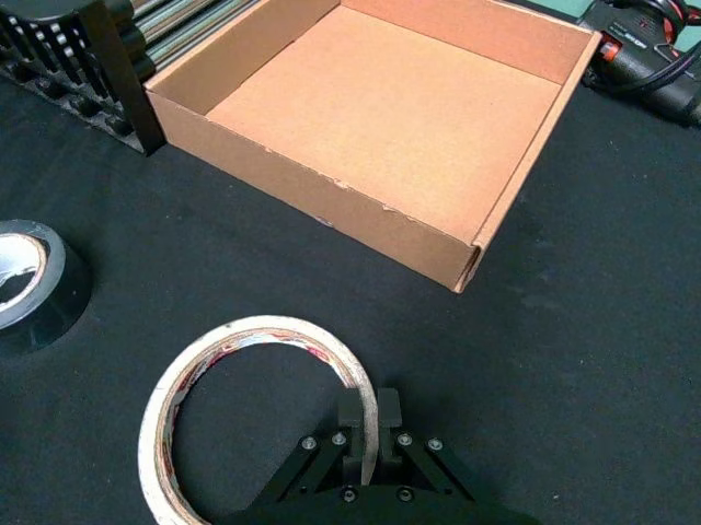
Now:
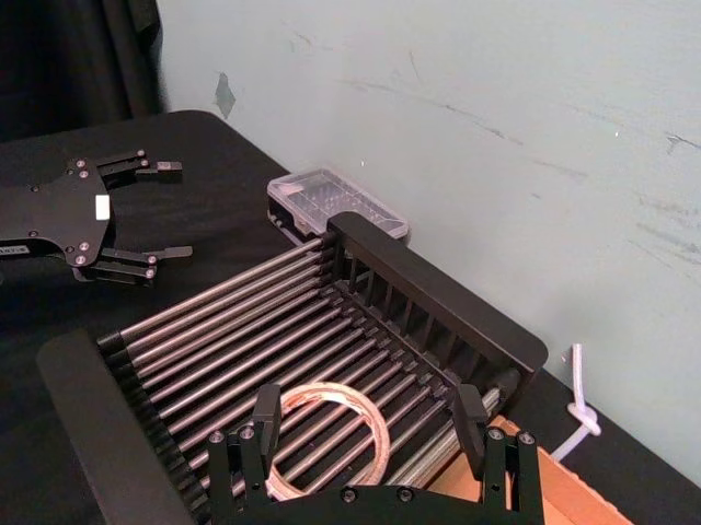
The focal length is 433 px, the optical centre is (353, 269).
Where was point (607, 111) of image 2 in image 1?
out of view
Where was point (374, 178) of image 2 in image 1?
out of view
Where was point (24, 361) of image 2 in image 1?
out of view
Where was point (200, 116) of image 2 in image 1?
out of view
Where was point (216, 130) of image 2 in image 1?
out of view
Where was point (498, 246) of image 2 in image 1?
out of view
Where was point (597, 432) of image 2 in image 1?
out of view
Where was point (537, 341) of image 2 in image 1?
out of view
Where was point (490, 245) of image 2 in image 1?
out of view
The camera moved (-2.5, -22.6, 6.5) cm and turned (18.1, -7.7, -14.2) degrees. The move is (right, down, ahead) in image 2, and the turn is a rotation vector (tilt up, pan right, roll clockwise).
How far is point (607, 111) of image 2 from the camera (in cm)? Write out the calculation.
In image 1: out of view, so can't triangulate
Estimated depth: about 28.1 cm
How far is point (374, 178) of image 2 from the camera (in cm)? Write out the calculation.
In image 1: out of view, so can't triangulate
Estimated depth: about 49.7 cm
